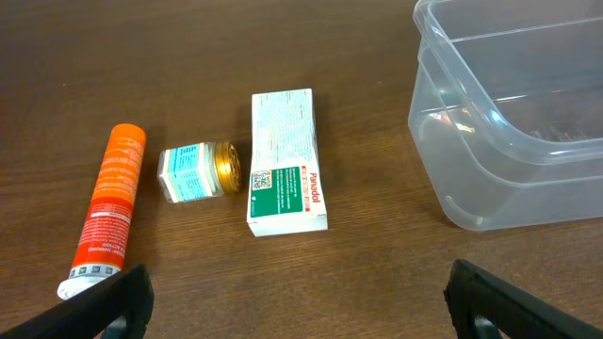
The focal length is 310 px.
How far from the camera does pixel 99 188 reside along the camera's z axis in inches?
8.69

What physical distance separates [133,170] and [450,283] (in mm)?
231

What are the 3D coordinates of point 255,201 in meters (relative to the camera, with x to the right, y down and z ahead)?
(-0.031, 0.020, 0.203)

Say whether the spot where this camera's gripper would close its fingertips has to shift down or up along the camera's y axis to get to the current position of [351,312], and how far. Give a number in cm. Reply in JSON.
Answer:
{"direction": "down", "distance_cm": 5.2}

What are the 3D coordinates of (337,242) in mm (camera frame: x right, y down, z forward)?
(24, 49, 209)

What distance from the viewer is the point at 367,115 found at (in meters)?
0.274

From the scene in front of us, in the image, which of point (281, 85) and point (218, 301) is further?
point (281, 85)

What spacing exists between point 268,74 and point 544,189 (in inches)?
9.98

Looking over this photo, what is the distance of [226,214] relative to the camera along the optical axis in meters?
0.230

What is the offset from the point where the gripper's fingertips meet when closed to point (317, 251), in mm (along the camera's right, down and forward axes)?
(11, 22, 112)

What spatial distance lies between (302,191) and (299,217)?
0.056ft

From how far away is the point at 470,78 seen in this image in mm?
157

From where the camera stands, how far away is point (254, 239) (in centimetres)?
21.6

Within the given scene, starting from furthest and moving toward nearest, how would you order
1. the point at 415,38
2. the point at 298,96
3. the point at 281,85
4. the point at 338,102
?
the point at 415,38 → the point at 281,85 → the point at 338,102 → the point at 298,96

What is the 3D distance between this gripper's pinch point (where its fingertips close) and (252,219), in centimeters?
10.7

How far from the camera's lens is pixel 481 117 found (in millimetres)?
145

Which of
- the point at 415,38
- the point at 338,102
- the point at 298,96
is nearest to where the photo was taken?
the point at 298,96

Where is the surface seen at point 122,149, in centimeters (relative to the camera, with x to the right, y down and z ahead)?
(-14.4, -1.7, 24.0)

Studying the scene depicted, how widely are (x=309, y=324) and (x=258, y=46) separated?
29.4 centimetres

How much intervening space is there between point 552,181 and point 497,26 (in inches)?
4.95

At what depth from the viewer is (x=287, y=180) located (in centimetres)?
20.7

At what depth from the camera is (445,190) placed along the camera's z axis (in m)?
0.203

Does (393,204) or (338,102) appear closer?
(393,204)

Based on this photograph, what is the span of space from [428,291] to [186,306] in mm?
152

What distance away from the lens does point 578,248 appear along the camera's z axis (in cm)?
19.1

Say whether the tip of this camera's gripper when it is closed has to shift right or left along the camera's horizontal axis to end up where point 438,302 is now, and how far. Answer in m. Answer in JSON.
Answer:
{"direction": "right", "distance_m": 0.082}
